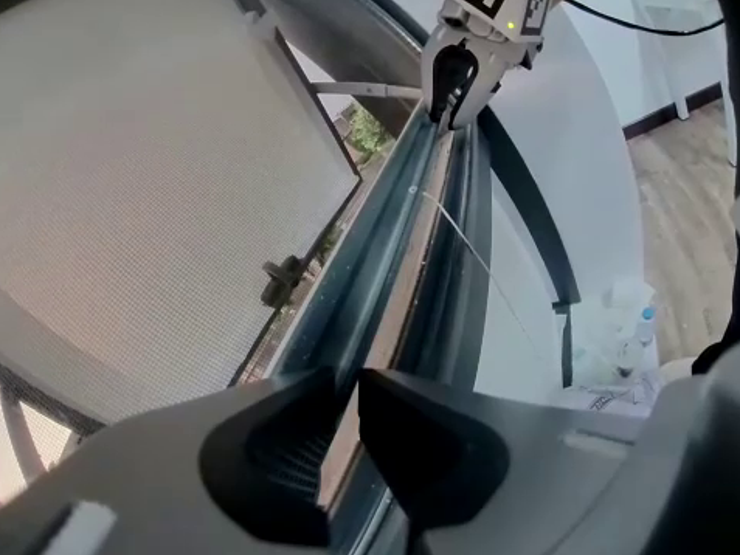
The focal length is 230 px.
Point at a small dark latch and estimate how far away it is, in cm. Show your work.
Pixel: (283, 278)
Edge pixels: (265, 305), (290, 256)
Span in pixels = √((290 - 265)² + (305 - 256)²) = 55 px
Real span ≈ 11.7 cm
Depth = focal length · real span / span in pixels = 230 · 11.7 / 55 = 48.9 cm
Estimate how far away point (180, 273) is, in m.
0.341
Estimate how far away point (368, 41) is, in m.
0.404
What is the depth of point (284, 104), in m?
0.500
